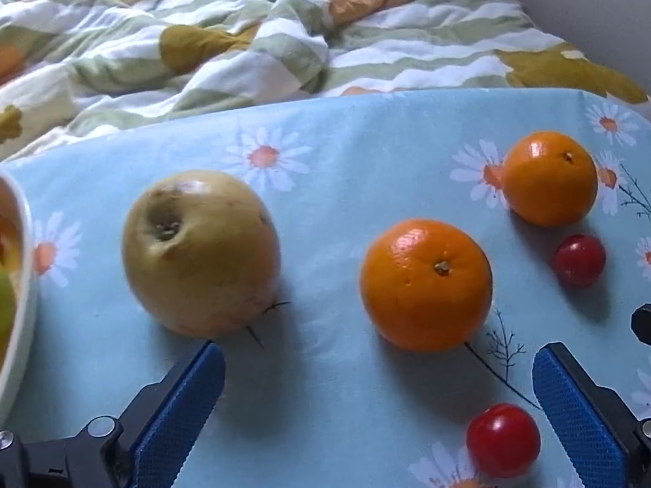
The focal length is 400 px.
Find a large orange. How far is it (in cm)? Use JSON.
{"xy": [424, 273], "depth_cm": 15.4}
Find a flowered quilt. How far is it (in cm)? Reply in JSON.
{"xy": [174, 31], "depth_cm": 52.5}
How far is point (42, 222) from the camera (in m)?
0.185
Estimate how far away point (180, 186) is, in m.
0.141
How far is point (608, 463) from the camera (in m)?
0.065
